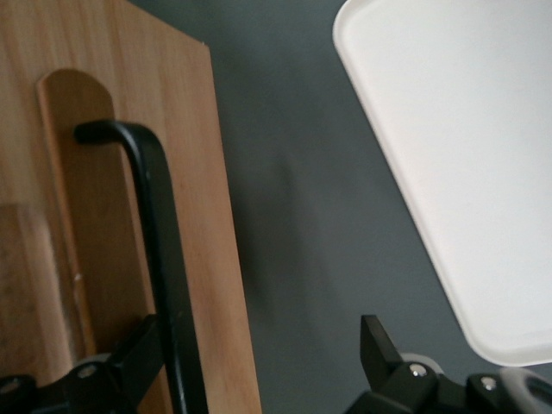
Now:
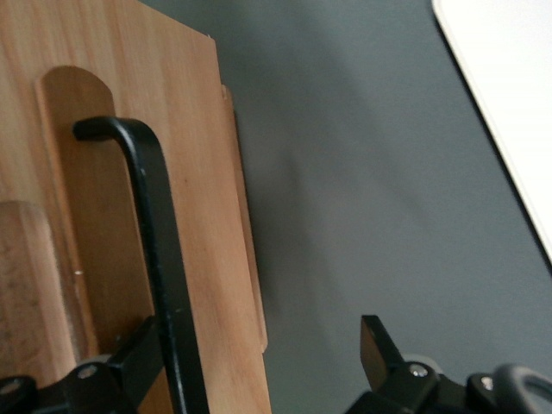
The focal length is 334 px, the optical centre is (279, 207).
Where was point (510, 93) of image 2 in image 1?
[401, 122]
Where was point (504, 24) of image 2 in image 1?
[393, 62]
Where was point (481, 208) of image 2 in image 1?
[382, 223]
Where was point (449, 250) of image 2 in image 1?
[357, 261]
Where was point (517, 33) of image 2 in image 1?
[404, 70]
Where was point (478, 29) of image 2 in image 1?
[373, 65]
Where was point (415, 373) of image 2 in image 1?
on the gripper
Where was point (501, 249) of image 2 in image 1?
[399, 261]
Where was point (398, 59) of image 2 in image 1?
[309, 87]
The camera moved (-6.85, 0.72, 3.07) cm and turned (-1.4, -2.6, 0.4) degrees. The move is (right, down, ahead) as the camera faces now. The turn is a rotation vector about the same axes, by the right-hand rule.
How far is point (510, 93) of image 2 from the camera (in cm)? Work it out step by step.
Same point in image 1: (401, 122)
Lens distortion: small
Without the rotation = (401, 122) rotated by (1.4, 2.6, -0.4) degrees = (419, 111)
Shift in x = 419 - 510 = -91 px
Pixels from centre = 419 - 279 = 140 px
Depth = (focal length * move right - pixels from centre * move ahead) / shift = (334 * (-6.85) - 140 * 3.07) / (-91) = (-2287.9 - 429.8) / (-91) = -2717.7 / (-91) = 29.9 cm
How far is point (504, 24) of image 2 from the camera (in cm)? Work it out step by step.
Same point in image 1: (393, 62)
Lens distortion: small
Without the rotation = (393, 62) rotated by (1.4, 2.6, -0.4) degrees = (411, 49)
Shift in x = 411 - 504 = -93 px
Pixels from centre = 411 - 279 = 132 px
Depth = (focal length * move right - pixels from centre * move ahead) / shift = (334 * (-6.85) - 132 * 3.07) / (-93) = (-2287.9 - 405.24) / (-93) = -2693.14 / (-93) = 29.0 cm
